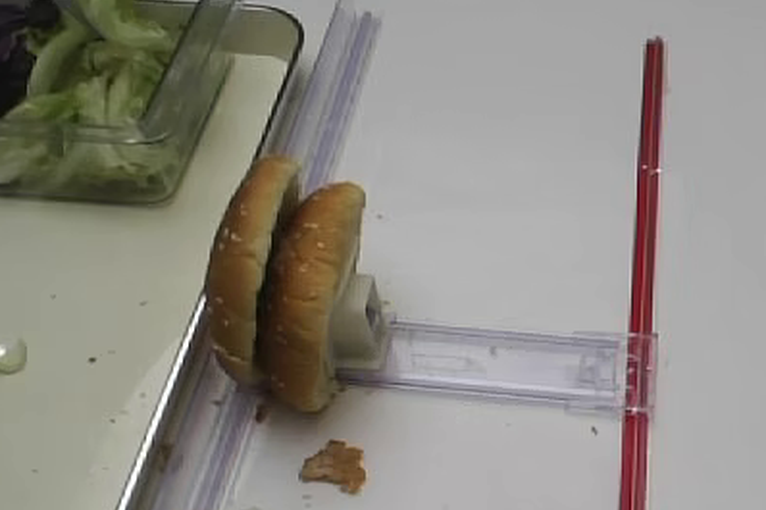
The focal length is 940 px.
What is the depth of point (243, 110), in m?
0.495
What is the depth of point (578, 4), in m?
0.549
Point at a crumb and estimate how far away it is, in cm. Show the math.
Location: (335, 464)
Opposite edges: (311, 458), (365, 472)
Apparent span = sqrt((365 - 311)**2 + (472 - 458)**2) = 56 px
Physical span ~ 2.2 cm
Distance from the camera = focal length * physical span / apparent span = 940 * 2.2 / 56 = 36.9 cm
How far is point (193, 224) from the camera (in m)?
0.448
